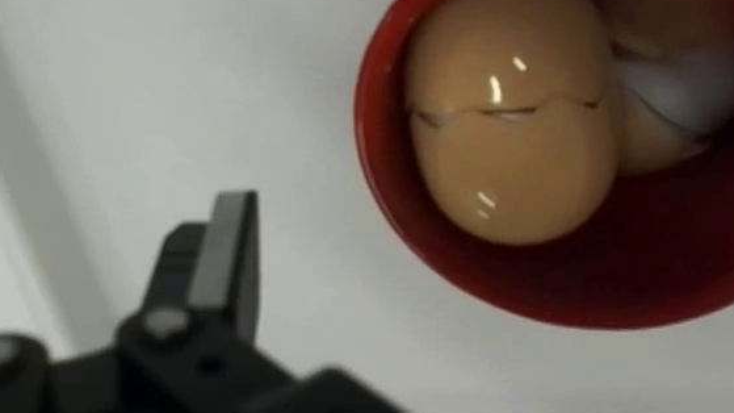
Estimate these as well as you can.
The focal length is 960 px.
As far as I can tell, the surface at column 255, row 41 is 0.319 m from the camera.
The camera's distance to the surface at column 214, row 187 comes out to 0.360 m.
The picture puts the surface at column 343, row 225 at a depth of 0.355 m.
From the viewpoint of this photo, the surface at column 135, row 155 is 0.361 m away.
The z-distance from the camera to the surface at column 51, row 144 is 0.365 m.
The surface at column 104, row 399 is at a depth of 0.111 m.
